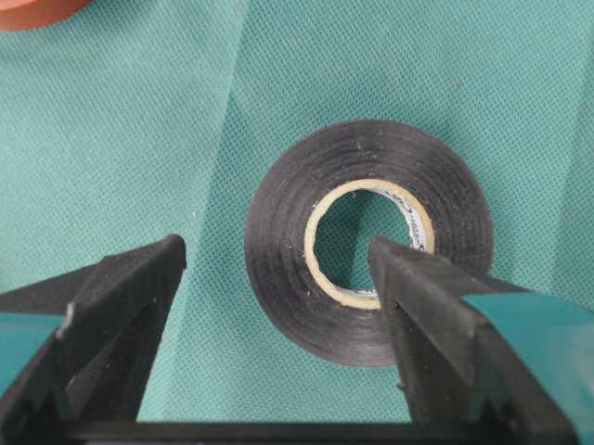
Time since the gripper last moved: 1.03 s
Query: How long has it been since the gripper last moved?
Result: It has been 1.03 s since the gripper last moved.
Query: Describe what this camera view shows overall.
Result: A roll of black tape lies flat on a teal, textured fabric surface. Two dark gripper fingers reach in from the bottom of the view, one of them overlapping the roll. Part of an orange-brown object with a curved edge shows in the top left corner.
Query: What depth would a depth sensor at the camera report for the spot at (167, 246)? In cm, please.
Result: ~14.3 cm
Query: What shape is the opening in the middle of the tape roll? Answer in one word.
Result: Round
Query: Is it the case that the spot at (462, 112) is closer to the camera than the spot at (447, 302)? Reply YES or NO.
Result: NO
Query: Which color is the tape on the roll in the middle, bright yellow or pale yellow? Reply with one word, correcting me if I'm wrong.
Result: Black
